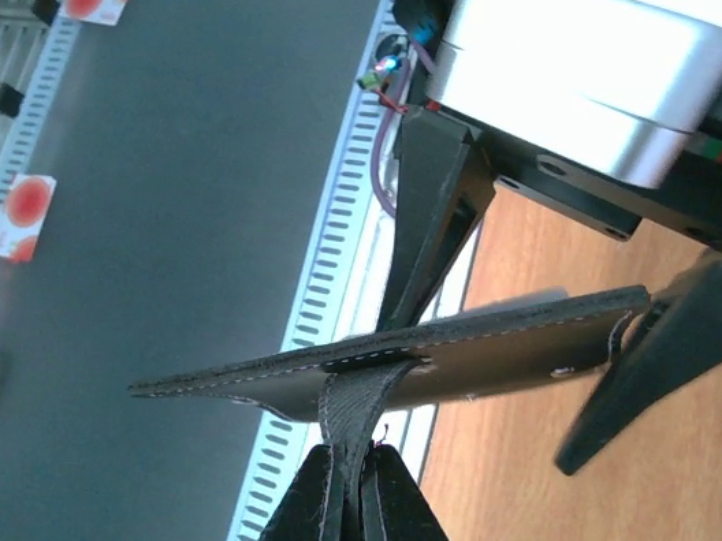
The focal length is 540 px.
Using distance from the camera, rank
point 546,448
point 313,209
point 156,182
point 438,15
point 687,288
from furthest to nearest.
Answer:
point 156,182 > point 313,209 > point 546,448 > point 438,15 > point 687,288

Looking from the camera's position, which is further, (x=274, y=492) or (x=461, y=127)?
(x=274, y=492)

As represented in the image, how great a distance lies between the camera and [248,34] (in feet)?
1.676

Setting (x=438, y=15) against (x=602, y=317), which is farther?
(x=438, y=15)

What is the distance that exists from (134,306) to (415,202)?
1.284 ft

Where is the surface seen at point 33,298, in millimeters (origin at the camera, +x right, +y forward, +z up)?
(-316, 508, -27)

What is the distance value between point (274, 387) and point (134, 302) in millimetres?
410

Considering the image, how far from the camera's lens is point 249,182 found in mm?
472

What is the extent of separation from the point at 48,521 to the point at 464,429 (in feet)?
1.187

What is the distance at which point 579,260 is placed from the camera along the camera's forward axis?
1.263 feet

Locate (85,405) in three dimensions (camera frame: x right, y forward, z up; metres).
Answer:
(-0.243, 0.463, -0.119)

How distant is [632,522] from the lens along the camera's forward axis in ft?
1.107

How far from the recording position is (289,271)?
1.447 ft

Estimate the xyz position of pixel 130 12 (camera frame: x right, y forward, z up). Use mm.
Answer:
(-243, 562, 271)

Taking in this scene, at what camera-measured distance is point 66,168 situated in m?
0.535

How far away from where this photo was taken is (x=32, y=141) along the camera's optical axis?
558mm

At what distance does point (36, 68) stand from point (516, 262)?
551mm

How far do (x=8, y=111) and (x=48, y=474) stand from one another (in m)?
0.382

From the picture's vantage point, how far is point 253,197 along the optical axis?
46.7cm

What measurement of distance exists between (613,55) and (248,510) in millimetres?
407

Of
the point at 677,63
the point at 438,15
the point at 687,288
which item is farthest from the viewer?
the point at 438,15

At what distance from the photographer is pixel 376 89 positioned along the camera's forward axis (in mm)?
436

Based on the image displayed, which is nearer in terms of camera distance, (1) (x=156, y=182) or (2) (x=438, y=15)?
(2) (x=438, y=15)
